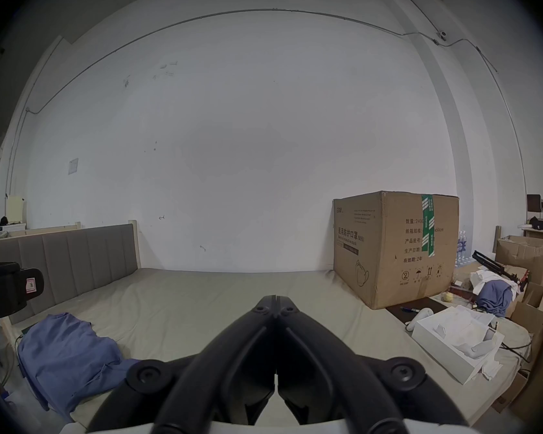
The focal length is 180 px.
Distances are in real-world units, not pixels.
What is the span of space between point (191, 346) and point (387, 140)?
5.655 ft

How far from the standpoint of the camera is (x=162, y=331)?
0.49 m

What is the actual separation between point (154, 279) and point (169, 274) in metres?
0.15

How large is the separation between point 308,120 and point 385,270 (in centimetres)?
111.2

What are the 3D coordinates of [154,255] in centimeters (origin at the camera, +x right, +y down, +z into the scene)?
(-91.4, 29.7, 123.5)

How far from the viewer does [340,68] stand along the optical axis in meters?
1.19

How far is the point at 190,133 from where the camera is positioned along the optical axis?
1.22 metres

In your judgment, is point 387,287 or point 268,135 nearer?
point 387,287

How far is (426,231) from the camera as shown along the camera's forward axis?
0.62 meters

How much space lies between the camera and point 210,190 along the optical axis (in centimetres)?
123.0

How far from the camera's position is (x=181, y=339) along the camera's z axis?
18.39 inches

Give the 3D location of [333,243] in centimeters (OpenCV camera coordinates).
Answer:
(43.9, 18.8, 124.4)

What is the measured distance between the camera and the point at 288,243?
1.24m

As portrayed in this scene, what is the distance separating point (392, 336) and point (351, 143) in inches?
48.71

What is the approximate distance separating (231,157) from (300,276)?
91.9 centimetres

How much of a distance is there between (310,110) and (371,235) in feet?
3.35

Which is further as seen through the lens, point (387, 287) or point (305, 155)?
point (305, 155)

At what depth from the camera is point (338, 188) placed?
4.038 feet

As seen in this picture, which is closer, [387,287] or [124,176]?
[387,287]

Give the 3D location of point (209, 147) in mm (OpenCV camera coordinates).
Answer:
(-450, -501, 1221)

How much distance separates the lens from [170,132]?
1214mm
